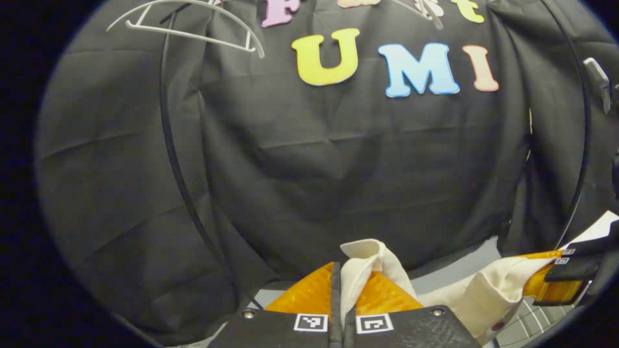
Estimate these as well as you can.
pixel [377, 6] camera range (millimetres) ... 651
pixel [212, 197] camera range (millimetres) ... 995
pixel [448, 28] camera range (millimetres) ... 560
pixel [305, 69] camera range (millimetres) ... 786
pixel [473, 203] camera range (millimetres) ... 743
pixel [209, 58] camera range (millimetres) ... 864
